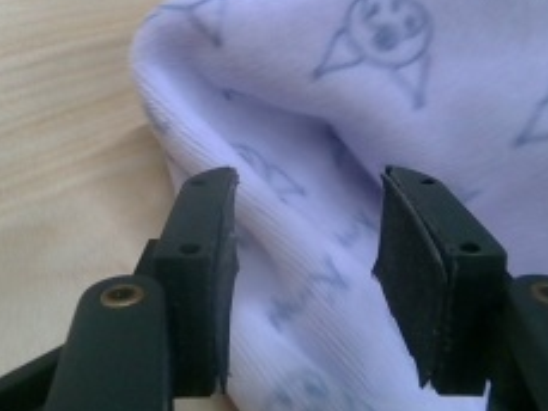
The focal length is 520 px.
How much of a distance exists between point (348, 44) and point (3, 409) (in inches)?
4.96

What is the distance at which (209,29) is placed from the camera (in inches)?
5.29

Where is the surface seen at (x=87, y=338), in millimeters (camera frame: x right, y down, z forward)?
(-22, 16, 62)

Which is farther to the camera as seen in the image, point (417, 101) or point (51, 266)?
point (417, 101)

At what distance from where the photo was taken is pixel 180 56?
0.136 metres

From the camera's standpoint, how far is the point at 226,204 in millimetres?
92

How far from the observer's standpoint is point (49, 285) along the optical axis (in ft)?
0.421

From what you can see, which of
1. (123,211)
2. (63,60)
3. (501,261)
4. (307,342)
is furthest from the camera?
(63,60)

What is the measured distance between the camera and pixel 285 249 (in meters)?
0.126

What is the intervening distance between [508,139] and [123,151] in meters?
0.119

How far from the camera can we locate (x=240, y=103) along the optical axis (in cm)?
15.2

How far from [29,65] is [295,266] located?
0.355 feet

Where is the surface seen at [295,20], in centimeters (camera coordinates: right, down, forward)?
(0.6, -5.4, 14.7)

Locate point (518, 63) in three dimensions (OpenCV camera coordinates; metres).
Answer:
(0.075, -0.044, 0.159)

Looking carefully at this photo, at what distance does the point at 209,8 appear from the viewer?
13.5 centimetres

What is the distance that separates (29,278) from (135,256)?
0.089 ft

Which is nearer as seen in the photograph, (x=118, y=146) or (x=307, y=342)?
(x=307, y=342)

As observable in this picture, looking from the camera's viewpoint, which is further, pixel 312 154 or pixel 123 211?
pixel 312 154

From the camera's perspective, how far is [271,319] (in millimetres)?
120

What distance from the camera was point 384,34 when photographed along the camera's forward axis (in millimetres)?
151

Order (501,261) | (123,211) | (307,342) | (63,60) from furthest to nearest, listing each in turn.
(63,60) → (123,211) → (307,342) → (501,261)

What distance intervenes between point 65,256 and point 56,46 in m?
0.078

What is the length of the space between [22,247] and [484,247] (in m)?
0.109
